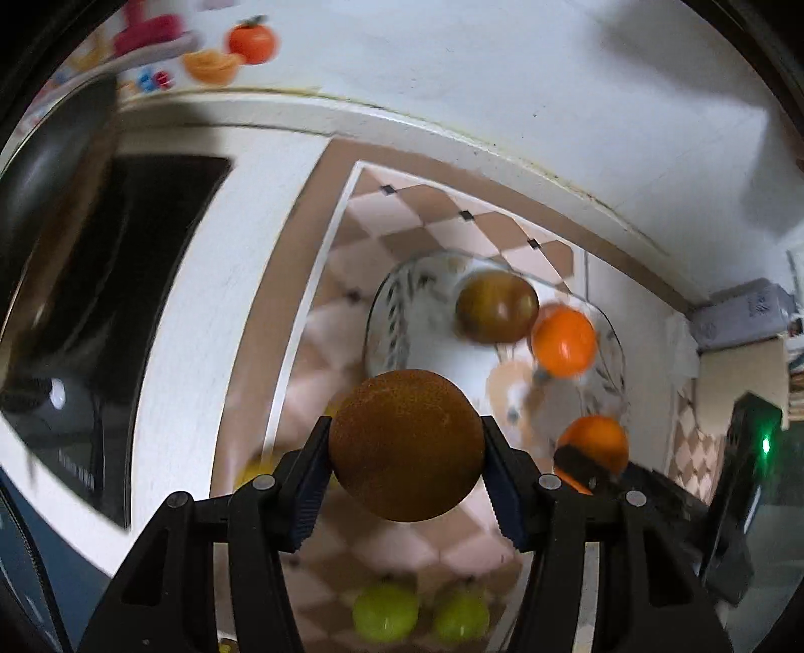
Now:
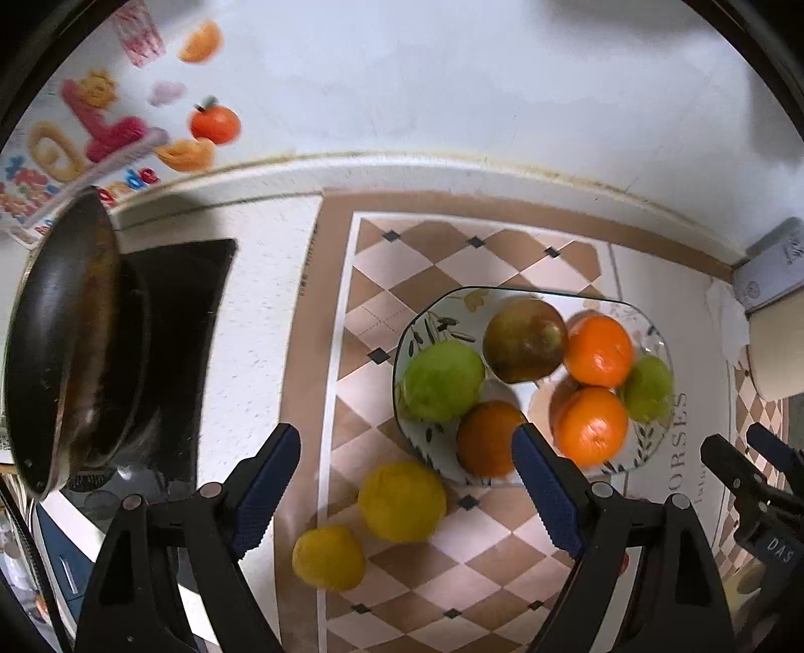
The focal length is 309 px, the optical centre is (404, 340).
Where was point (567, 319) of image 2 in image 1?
[540, 302]
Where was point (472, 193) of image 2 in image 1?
[472, 172]
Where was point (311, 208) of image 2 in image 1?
[316, 146]
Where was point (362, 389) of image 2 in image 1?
[332, 327]
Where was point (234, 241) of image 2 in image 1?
[233, 162]
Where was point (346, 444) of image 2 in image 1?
[306, 379]
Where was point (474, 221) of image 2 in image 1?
[468, 197]
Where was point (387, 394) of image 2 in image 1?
[357, 337]
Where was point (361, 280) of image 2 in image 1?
[351, 223]
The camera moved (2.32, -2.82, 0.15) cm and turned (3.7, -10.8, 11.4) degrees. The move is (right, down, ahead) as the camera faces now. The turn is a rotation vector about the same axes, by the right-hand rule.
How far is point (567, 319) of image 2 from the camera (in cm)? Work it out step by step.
In image 1: (540, 302)
Lens distortion: too large to triangulate
Estimated depth: about 24.3 cm
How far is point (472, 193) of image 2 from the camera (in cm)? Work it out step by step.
In image 1: (472, 172)
Lens distortion: too large to triangulate
Estimated depth: about 29.5 cm
